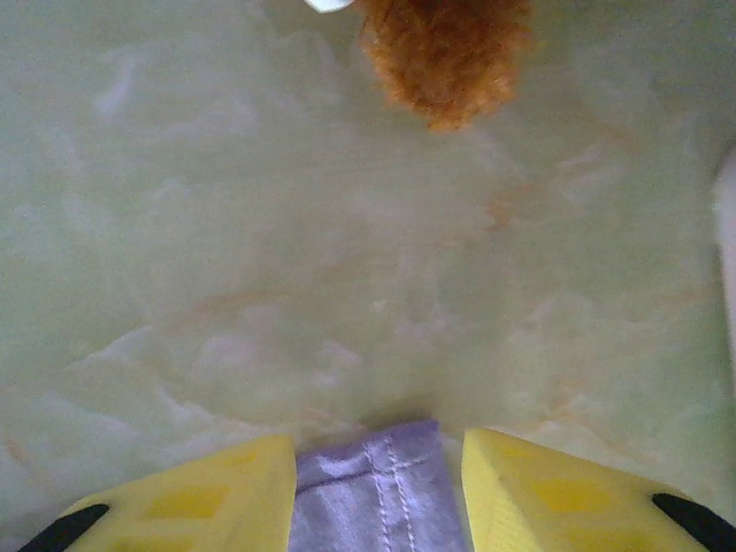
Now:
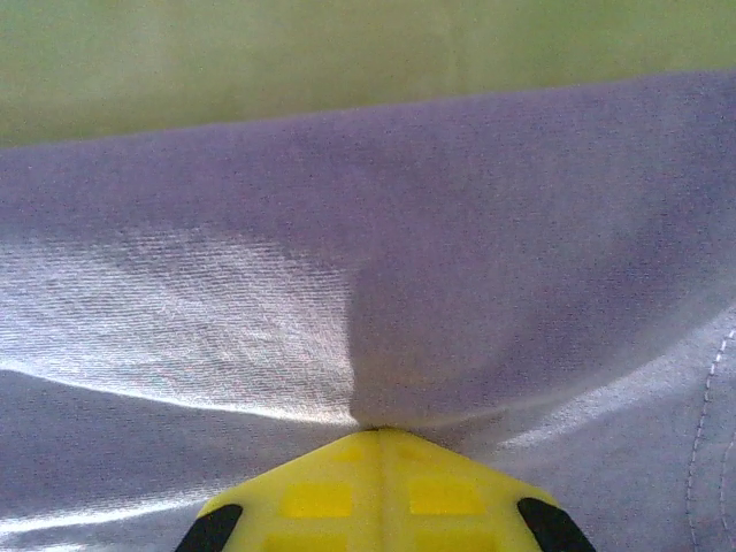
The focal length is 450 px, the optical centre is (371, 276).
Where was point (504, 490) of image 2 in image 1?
on the gripper
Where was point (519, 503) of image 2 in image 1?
on the gripper
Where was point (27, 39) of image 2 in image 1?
out of view
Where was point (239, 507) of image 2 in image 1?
on the gripper
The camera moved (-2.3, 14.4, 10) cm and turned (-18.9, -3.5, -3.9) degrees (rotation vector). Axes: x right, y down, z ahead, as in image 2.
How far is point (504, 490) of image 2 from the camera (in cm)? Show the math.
Match in image 1: it moves with the camera, so can't triangulate
Depth by eye ≈ 6.6 cm
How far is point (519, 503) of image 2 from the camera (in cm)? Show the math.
Match in image 1: it moves with the camera, so can't triangulate
Depth by eye ≈ 6.2 cm
